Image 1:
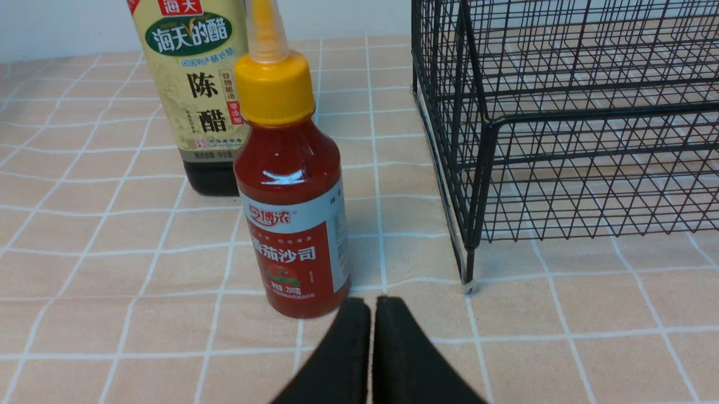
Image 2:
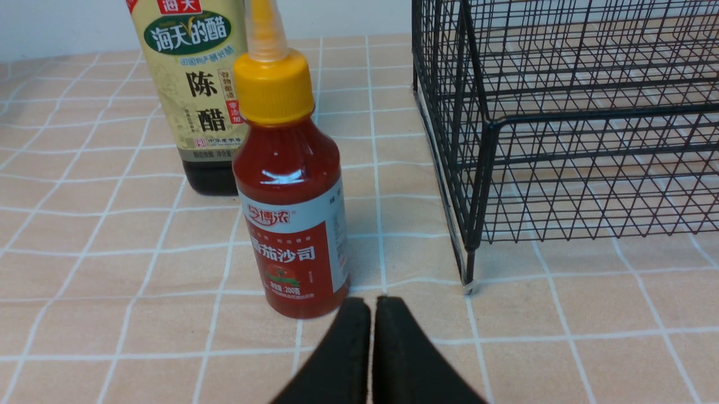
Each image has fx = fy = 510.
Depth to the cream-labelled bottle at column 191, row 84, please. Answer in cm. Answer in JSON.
{"estimate_cm": 29.9}
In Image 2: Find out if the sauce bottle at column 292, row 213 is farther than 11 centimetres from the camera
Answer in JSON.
{"estimate": true}
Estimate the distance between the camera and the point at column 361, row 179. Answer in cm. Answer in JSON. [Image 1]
{"estimate_cm": 37.7}
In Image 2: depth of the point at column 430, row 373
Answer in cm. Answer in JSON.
{"estimate_cm": 8.2}
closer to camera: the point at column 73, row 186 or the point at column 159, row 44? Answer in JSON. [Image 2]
{"estimate": "point at column 159, row 44"}
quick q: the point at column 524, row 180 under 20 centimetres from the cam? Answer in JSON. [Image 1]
{"estimate": false}
